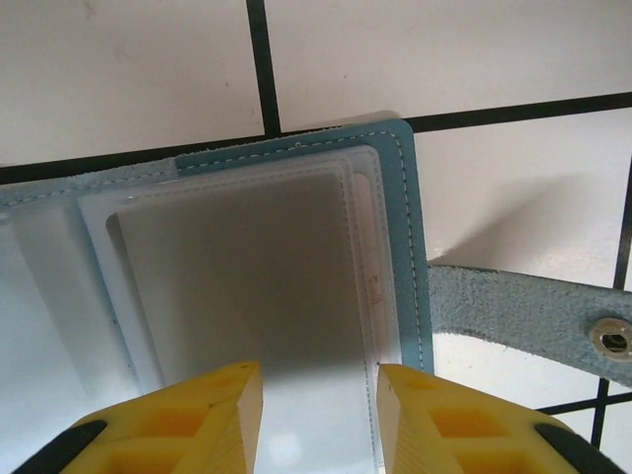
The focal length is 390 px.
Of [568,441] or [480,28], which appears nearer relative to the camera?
[568,441]

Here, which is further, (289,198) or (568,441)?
(289,198)

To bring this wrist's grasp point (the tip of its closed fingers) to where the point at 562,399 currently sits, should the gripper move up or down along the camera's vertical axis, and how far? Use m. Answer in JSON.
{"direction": "down", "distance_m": 0.021}

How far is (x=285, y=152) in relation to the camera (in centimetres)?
9.5

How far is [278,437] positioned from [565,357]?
0.080 metres

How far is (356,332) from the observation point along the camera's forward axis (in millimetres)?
108

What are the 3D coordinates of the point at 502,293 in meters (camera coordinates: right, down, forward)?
(0.050, 0.014, 0.103)

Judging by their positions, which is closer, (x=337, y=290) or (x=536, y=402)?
(x=337, y=290)

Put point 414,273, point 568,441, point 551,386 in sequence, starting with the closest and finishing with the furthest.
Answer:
point 568,441
point 414,273
point 551,386

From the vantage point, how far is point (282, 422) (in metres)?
0.114

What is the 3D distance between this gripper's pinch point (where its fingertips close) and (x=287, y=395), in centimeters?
2.2

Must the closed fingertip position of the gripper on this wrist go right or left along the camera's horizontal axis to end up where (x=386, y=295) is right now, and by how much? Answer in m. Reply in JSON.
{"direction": "right", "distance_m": 0.018}

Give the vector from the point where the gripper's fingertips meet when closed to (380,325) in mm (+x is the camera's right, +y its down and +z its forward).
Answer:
(17, -10, 16)

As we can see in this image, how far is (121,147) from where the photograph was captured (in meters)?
0.092

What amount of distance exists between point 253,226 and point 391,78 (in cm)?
4.9

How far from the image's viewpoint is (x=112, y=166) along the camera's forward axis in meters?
0.093

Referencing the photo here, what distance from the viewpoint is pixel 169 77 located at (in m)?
0.089

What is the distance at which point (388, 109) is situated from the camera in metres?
0.096

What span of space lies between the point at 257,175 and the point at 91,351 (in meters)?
0.061

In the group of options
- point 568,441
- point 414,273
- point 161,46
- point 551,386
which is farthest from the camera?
point 551,386

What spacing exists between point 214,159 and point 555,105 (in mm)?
88

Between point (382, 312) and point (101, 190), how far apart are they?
78 millimetres

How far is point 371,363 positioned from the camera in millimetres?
112

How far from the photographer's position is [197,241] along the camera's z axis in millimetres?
95

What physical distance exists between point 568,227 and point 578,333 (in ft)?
0.115

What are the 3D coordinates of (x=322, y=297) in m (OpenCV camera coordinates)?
(0.002, 0.015, 0.104)

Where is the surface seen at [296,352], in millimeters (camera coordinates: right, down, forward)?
(-5, 31, 107)
